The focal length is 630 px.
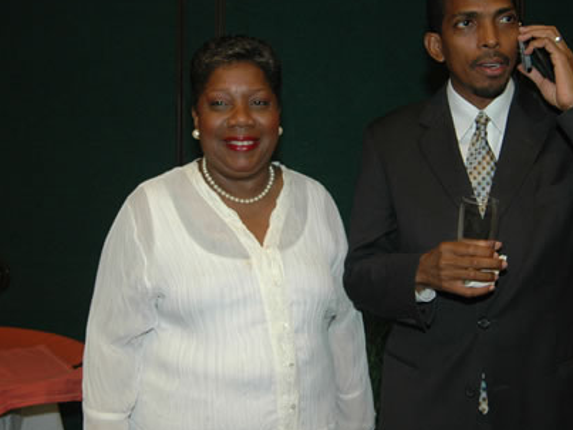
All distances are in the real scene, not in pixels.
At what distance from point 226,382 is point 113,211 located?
1.93m

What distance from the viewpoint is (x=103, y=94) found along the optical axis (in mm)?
3219

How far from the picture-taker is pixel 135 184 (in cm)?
325

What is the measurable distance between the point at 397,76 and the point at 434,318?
179cm

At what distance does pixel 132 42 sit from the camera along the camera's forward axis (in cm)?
318

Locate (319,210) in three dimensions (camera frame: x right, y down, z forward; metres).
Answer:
(0.09, -0.01, 1.79)

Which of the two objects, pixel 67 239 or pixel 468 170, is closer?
pixel 468 170

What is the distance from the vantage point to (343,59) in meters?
3.08

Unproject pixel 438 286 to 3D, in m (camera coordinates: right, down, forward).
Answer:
(0.34, 0.16, 1.41)

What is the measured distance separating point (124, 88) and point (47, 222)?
80 centimetres

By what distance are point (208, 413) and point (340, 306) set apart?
471mm

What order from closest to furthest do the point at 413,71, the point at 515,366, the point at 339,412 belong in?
the point at 515,366 → the point at 339,412 → the point at 413,71

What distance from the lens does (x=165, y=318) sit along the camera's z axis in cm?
165

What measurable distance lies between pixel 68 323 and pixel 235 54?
2214 mm

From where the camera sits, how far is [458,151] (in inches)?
61.9

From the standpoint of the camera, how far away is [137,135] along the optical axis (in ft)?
10.6

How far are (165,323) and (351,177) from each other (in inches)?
67.6

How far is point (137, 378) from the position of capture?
1.69 meters

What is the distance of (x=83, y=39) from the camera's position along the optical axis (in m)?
3.21

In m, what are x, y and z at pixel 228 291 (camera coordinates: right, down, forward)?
(-0.14, 0.19, 1.58)

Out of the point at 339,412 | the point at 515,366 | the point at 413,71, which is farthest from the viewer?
the point at 413,71

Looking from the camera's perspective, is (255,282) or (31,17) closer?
(255,282)
